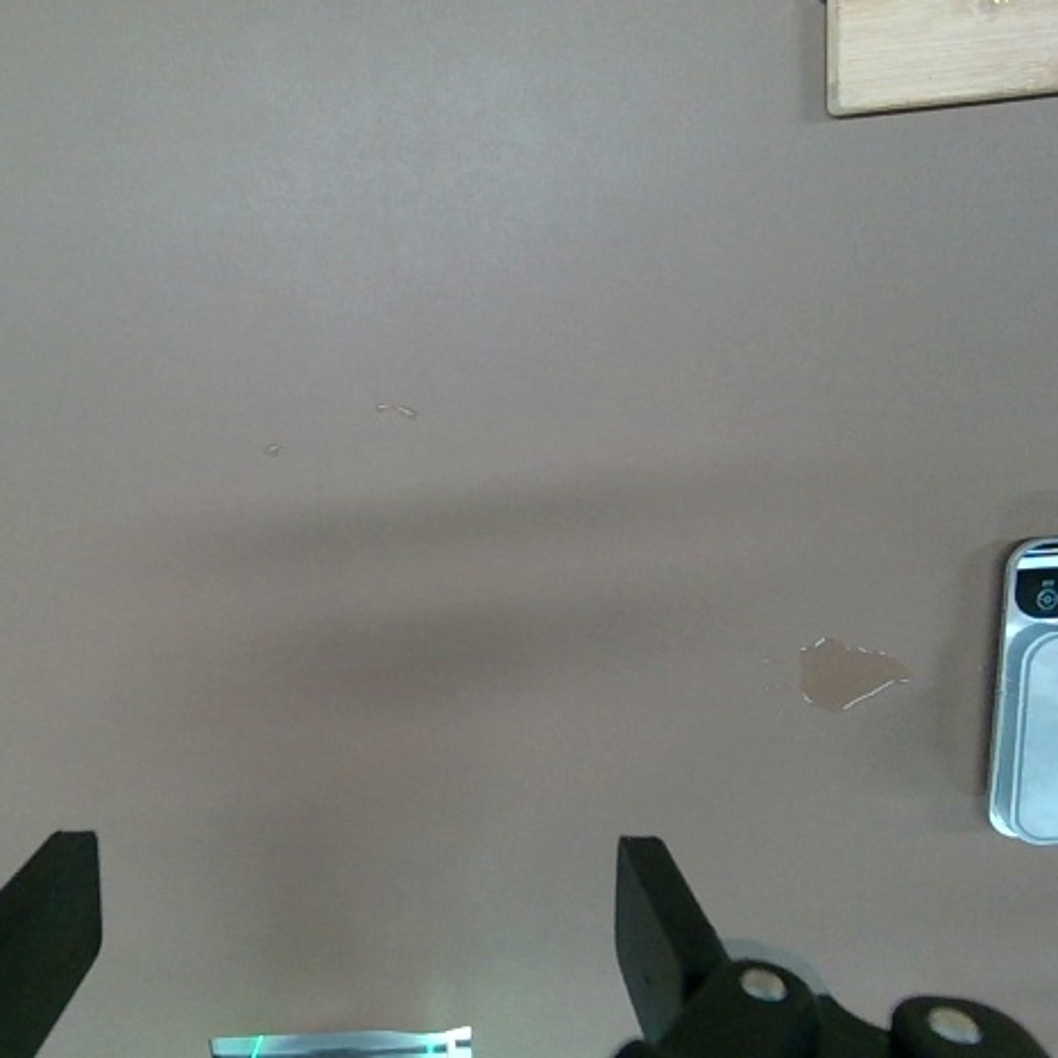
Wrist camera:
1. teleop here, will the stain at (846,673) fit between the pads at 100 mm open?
Yes
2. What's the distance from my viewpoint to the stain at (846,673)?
569 mm
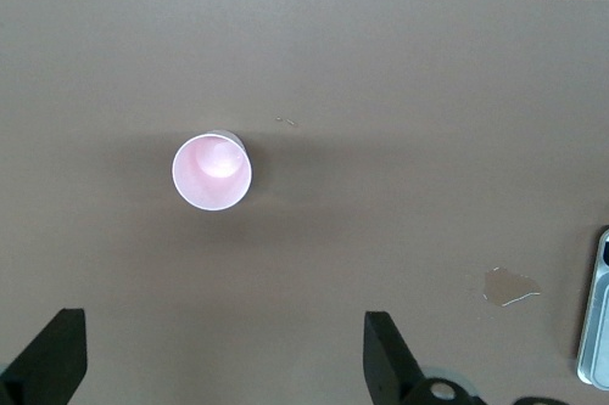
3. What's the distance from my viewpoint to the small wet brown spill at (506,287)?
568 mm
